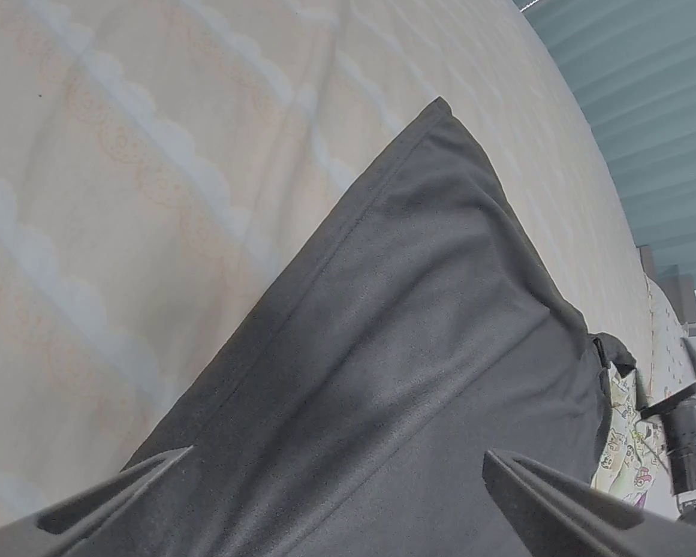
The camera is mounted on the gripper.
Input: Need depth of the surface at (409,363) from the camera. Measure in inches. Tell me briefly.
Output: Relative to the camera, the surface at (409,363) sits at a depth of 6.8in.
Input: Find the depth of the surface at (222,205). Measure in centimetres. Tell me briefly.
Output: The distance between the lens and the surface at (222,205) is 13.4cm.
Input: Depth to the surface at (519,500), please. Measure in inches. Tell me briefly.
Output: Measured from the camera, the surface at (519,500) is 2.6in away.
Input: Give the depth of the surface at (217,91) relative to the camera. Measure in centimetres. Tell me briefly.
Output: The surface at (217,91) appears at a camera distance of 14.2cm.
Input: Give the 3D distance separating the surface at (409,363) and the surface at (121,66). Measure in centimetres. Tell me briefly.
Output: The Euclidean distance from the surface at (409,363) to the surface at (121,66) measures 21.8cm.
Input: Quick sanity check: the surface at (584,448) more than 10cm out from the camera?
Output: Yep.
